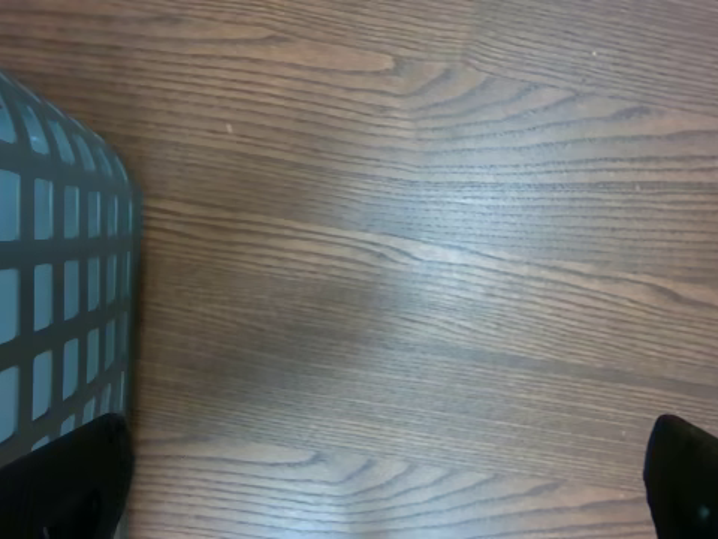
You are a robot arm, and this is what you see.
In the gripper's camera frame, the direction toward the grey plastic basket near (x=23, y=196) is up.
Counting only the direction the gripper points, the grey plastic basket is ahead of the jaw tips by 10.1 centimetres.
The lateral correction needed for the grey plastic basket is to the left.
